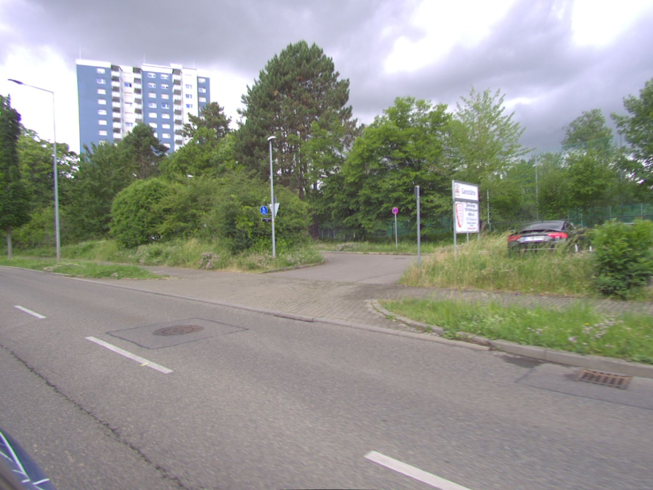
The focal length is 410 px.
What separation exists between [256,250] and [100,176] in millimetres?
25488

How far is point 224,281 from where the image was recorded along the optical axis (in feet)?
50.9

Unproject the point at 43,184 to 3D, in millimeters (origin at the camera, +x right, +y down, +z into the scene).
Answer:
(-31203, -6463, 45263)

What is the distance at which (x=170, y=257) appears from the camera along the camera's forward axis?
23780 mm

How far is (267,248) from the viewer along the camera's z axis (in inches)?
798

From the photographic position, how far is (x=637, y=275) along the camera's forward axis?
27.6 ft

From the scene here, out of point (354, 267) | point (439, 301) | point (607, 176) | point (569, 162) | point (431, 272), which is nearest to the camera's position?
point (439, 301)

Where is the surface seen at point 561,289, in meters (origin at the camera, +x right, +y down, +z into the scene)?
(5.48, 1.01, 9.44)

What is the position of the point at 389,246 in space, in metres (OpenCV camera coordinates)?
(4.95, 0.14, 31.64)

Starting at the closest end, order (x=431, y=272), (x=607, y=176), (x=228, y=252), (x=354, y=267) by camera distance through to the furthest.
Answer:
(x=431, y=272)
(x=354, y=267)
(x=228, y=252)
(x=607, y=176)

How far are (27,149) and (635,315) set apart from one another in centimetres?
5531

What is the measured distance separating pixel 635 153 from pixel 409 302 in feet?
74.9

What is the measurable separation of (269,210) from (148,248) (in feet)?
35.2

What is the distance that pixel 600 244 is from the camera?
9.14 meters

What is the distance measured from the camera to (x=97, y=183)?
38.2 meters

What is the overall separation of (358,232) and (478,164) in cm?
1101

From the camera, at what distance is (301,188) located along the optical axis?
35.8 m

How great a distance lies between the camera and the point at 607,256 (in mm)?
8976

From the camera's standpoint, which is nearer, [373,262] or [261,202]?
[261,202]

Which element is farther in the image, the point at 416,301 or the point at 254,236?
the point at 254,236

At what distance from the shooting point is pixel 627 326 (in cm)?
565

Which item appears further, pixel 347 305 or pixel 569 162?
pixel 569 162

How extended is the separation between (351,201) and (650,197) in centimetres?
1905
